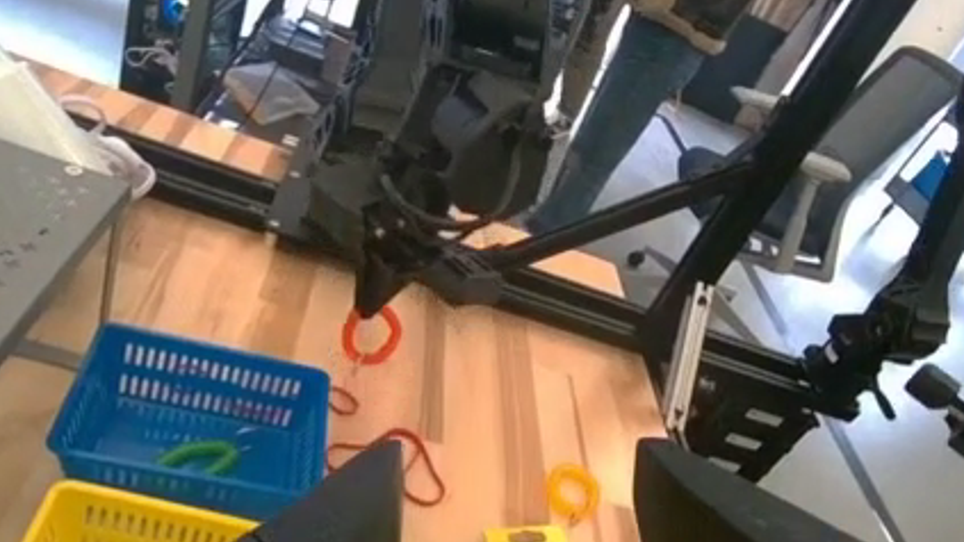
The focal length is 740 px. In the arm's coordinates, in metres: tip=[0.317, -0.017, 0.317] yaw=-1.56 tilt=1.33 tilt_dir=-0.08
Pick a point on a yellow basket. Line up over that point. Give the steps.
Yellow basket: at (115, 540)
Where the gripper would land: below the picture
Offset right in the picture: about -0.105 m
Offset up in the picture: about 0.186 m
Picture right, in the arm's axes = (cos(yaw), sin(yaw)) = (cos(-1.56), sin(-1.56)) = (0.011, -1.000)
Picture up, in the arm's axes = (-sin(yaw), cos(yaw)) = (1.000, 0.011)
Move = offset right * picture right + offset up * picture up = -0.105 * (0.011, -1.000) + 0.186 * (1.000, 0.011) = (0.185, 0.107) m
New position = tip + move = (0.317, -0.017) + (0.185, 0.107) = (0.502, 0.090) m
Distance to move = sqrt(0.185^2 + 0.107^2) = 0.214 m
Already lined up (within 0.02 m)? 0.214 >= 0.02, so no
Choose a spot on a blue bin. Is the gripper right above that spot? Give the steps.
Blue bin: at (169, 390)
Where the gripper would land: below the picture
Offset right in the picture: about -0.117 m
Offset up in the picture: about 0.314 m
Picture right, in the arm's axes = (cos(yaw), sin(yaw)) = (cos(-1.56), sin(-1.56)) = (0.011, -1.000)
Picture up, in the arm's axes = (-sin(yaw), cos(yaw)) = (1.000, 0.011)
Move = offset right * picture right + offset up * picture up = -0.117 * (0.011, -1.000) + 0.314 * (1.000, 0.011) = (0.313, 0.120) m
New position = tip + move = (0.317, -0.017) + (0.313, 0.120) = (0.630, 0.103) m
Distance to move = sqrt(0.313^2 + 0.120^2) = 0.335 m
Lined up (within 0.02 m)? 0.335 >= 0.02, so no
